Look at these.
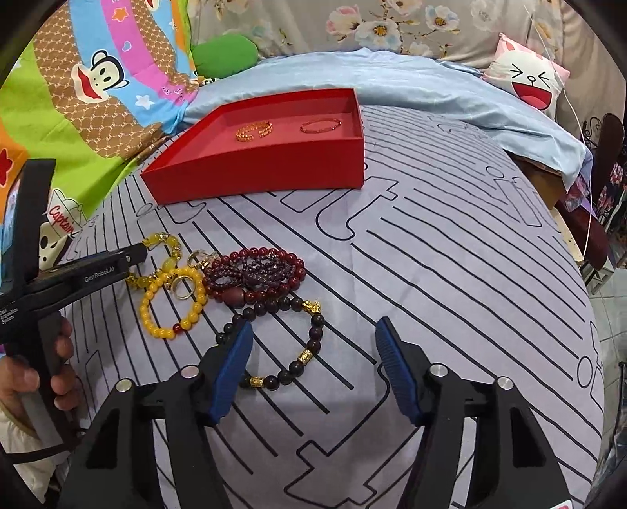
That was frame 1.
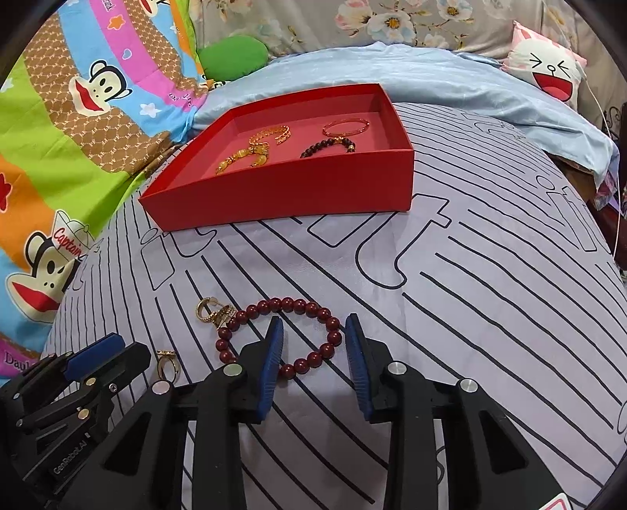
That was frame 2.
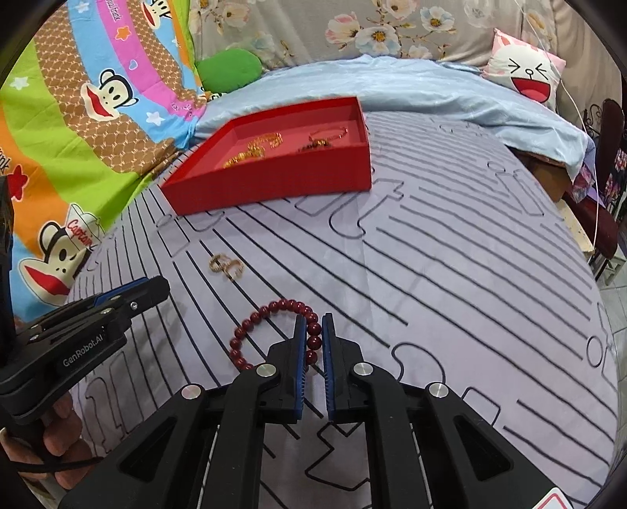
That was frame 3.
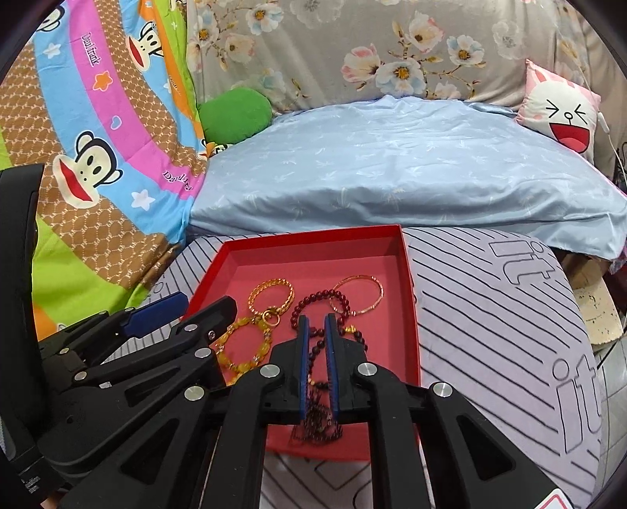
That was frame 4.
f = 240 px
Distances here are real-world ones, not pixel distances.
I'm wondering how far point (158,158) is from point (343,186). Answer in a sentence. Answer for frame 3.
The direct distance between point (343,186) and point (158,158) works out to 48.9 centimetres.

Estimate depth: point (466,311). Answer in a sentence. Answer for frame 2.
Point (466,311) is at a depth of 11.5 centimetres.

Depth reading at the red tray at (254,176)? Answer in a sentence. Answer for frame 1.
The estimated depth of the red tray at (254,176) from the camera is 21.1 centimetres.

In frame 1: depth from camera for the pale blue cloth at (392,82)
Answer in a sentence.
From where the picture was taken, the pale blue cloth at (392,82) is about 41.8 centimetres away.

